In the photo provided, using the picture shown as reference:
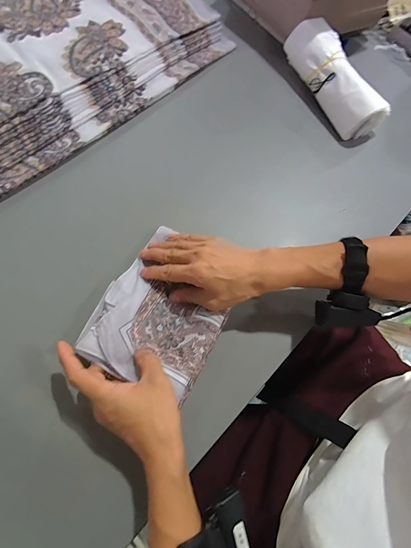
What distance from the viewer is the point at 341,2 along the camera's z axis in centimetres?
55.6

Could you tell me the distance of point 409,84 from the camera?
599 millimetres

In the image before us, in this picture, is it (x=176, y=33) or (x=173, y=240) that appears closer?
(x=173, y=240)

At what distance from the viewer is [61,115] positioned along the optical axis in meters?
0.517

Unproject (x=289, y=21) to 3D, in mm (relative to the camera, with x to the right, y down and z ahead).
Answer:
(165, -498, 594)

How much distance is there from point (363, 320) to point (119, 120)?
49.9 centimetres

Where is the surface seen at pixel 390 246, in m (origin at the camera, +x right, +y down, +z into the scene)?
(0.211, -0.032, 0.344)

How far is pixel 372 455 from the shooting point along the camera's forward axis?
0.345 meters

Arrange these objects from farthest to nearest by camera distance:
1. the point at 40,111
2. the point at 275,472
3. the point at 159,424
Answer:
the point at 40,111, the point at 275,472, the point at 159,424

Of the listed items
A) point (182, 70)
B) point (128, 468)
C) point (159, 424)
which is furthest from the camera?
point (182, 70)

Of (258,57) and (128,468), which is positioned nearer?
(128,468)

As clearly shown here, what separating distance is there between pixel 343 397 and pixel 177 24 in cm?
74.1

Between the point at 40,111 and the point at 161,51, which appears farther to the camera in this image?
the point at 161,51

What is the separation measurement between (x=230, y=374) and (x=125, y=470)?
0.598 feet

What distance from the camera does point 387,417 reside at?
1.243ft

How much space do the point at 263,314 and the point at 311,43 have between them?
19.59 inches

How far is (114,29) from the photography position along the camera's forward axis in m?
0.577

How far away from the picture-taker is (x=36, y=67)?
0.527 meters

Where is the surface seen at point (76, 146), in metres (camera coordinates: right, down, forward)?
(-0.213, -0.210, 0.498)

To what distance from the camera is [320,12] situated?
54.6cm

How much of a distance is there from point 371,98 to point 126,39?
1.511 ft

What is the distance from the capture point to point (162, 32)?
587mm

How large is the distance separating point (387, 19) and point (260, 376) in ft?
2.539
